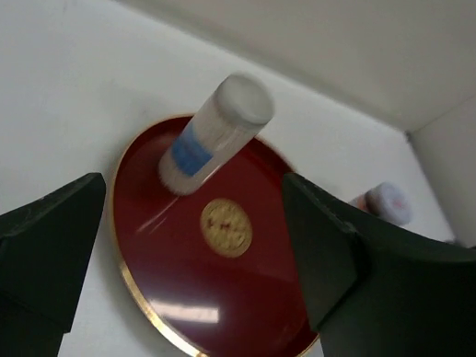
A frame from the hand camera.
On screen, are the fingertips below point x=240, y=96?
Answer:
yes
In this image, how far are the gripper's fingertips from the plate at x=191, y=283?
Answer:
24.7 cm
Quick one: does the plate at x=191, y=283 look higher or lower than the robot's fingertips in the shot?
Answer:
lower
